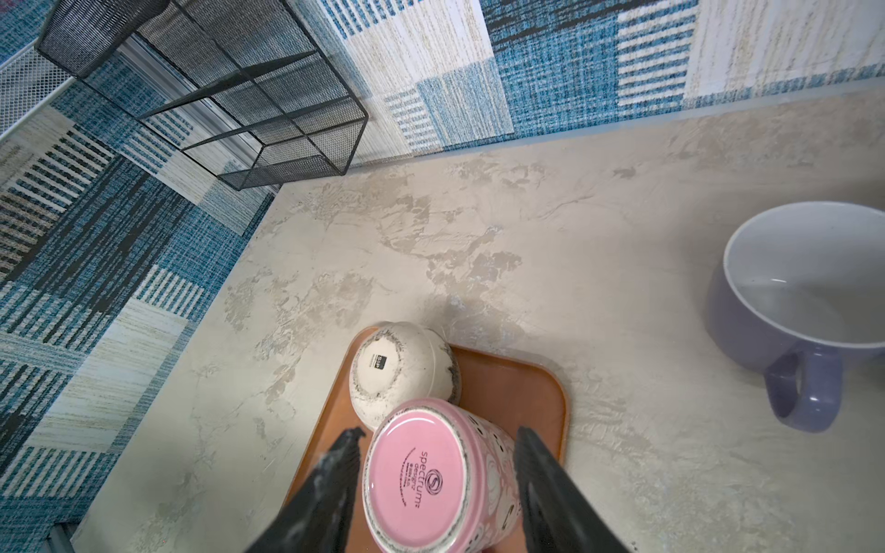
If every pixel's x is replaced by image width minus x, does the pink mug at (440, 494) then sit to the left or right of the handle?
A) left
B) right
B

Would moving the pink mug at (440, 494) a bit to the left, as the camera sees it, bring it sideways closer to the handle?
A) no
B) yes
A

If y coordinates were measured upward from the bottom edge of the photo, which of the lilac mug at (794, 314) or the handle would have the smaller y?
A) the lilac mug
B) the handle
B

